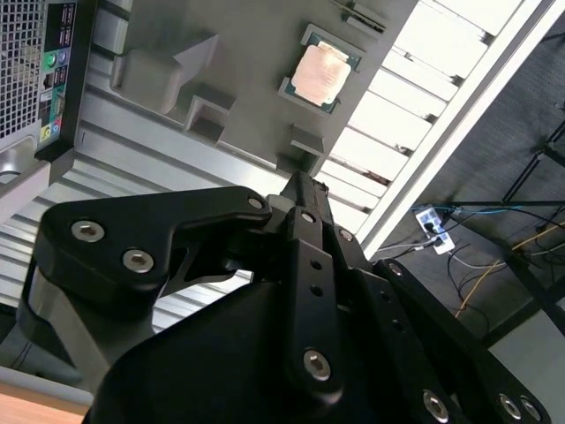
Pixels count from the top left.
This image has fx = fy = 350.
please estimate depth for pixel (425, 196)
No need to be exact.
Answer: 52 in.
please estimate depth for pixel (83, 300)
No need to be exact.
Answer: 3 in.
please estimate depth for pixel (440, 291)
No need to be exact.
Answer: 62 in.
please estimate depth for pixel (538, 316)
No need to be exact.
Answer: 61 in.
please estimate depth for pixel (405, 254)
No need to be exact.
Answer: 58 in.
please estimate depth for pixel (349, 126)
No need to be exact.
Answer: 14 in.
